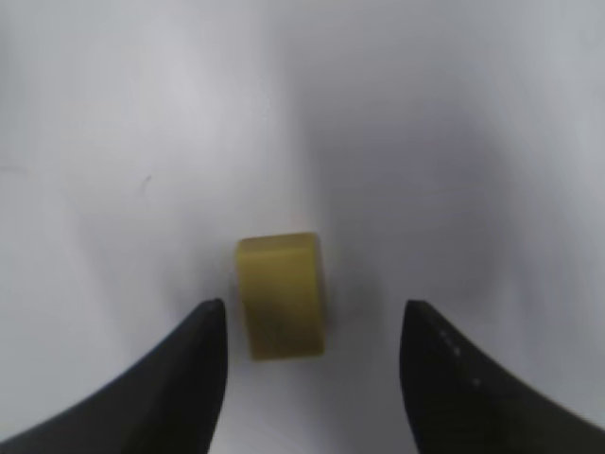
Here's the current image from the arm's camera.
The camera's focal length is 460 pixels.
- more remote of the point at x=299, y=432 and the point at x=36, y=54: point at x=299, y=432
- the point at x=63, y=244 to the point at x=299, y=432 dist (cm): 9.5
- the point at x=291, y=165 z-depth (cm): 12.9
